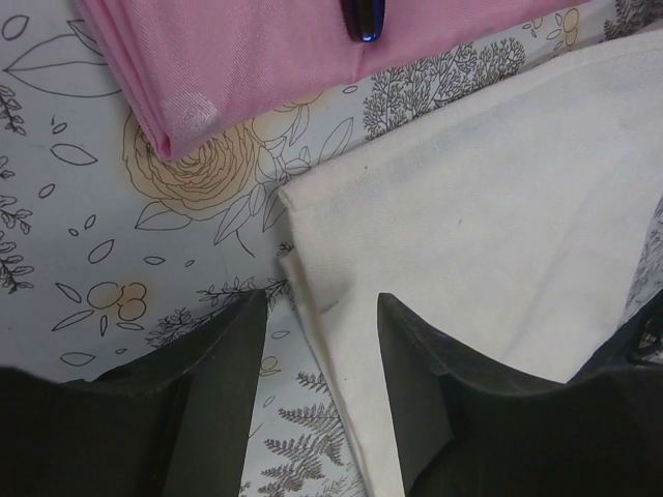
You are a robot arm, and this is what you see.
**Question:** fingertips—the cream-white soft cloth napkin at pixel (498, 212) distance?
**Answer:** approx. 11.9 cm

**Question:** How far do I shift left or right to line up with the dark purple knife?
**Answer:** right: 1.5 cm

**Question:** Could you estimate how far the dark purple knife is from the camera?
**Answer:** approx. 12.4 cm

